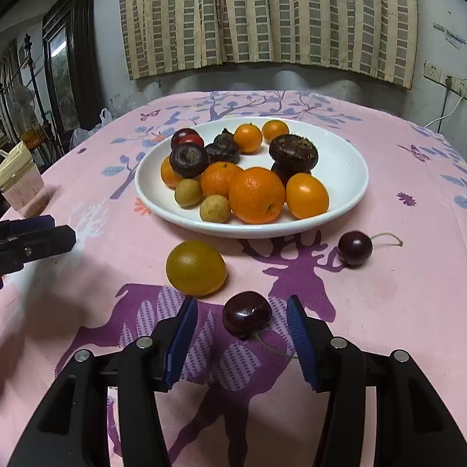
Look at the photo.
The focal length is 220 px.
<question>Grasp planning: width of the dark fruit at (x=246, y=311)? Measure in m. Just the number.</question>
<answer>0.029</answer>
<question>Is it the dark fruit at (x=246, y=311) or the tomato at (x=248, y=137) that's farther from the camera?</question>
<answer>tomato</answer>
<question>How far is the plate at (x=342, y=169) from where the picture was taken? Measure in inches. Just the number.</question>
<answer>9.1</answer>
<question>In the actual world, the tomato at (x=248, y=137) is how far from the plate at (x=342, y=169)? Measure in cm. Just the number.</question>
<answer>12.1</answer>
